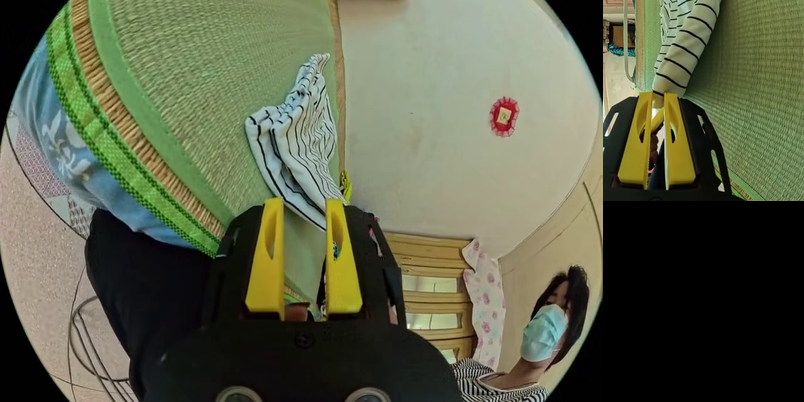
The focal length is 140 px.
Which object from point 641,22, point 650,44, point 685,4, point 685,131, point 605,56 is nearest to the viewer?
point 685,131

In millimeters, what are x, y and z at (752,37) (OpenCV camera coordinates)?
(69, -79, 173)

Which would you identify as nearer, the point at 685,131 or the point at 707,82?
the point at 685,131

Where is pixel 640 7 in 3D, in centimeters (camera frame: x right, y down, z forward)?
(-36.6, -61.8, 71.5)

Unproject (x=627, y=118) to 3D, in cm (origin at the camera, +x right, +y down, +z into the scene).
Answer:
(-4.7, 1.2, 7.9)

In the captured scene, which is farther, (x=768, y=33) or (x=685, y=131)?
(x=768, y=33)

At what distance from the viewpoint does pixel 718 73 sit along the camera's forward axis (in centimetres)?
23.6

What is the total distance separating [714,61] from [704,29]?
0.06 m

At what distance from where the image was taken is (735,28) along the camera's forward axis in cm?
19.4

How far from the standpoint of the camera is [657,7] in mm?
452

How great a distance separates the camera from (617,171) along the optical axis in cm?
5.2

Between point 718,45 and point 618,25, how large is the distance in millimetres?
2569

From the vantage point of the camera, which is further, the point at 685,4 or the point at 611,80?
the point at 611,80

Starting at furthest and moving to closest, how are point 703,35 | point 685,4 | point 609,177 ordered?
point 685,4
point 703,35
point 609,177

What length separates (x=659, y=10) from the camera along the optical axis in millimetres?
435

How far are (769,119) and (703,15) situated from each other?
0.534 ft

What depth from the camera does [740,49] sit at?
192 millimetres

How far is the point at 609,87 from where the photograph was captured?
2.57 meters

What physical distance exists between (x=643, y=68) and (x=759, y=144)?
723 millimetres

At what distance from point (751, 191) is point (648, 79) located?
648mm

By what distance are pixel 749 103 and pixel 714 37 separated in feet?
0.41

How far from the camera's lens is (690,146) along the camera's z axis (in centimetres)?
7.7

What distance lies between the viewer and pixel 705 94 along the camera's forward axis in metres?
0.27
